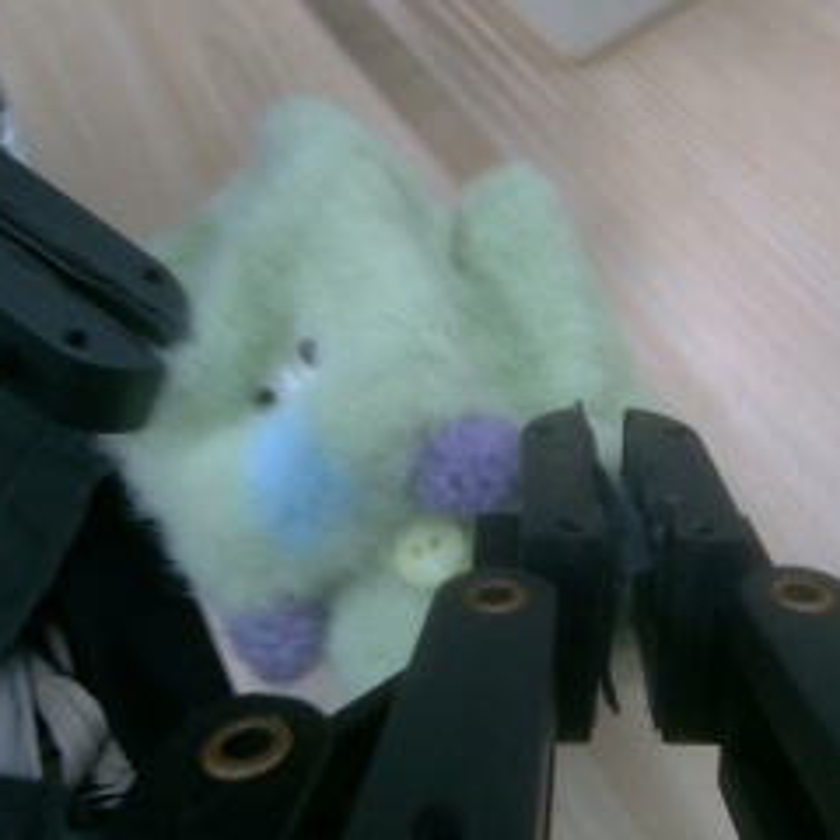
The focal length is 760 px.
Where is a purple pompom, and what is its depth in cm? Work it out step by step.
Location: (467, 467)
Endpoints: (467, 418), (467, 516)
Size in the image = 516 − 418 = 98 px
Physical size ≈ 1.2 cm
Distance from the camera = focal length × physical size / size in the image = 760 × 1.2 / 98 = 9.3 cm
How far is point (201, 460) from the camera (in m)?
0.127
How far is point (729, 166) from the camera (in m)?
0.171
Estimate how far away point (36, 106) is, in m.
0.237
